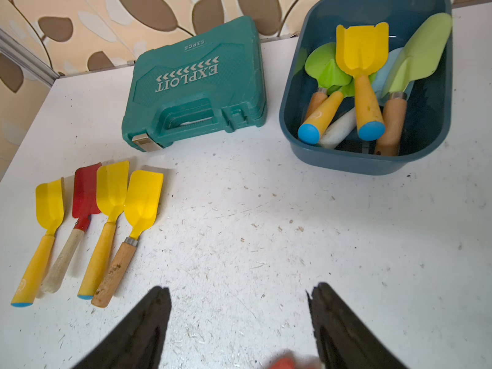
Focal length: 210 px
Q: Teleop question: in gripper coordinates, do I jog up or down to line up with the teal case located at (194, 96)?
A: up
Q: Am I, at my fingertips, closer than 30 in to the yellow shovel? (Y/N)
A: Y
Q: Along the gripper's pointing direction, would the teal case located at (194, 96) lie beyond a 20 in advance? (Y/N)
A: N
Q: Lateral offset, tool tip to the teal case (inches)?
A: left: 2.6 in
